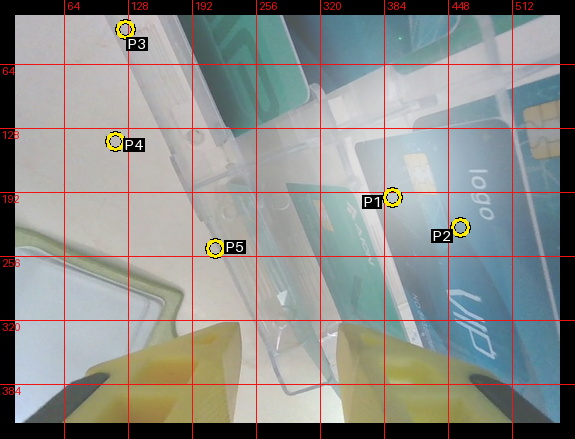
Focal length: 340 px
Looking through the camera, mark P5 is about 160 mm away.
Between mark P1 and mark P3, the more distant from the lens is mark P3.
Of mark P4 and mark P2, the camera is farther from mark P4.
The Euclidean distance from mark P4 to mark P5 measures 65 mm.
